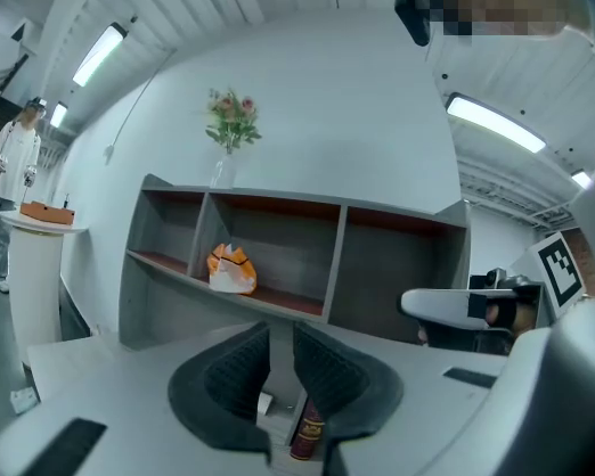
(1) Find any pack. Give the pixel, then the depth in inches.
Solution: (231, 268), 13.0 in
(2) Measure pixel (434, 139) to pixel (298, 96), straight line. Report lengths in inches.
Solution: 19.7 in
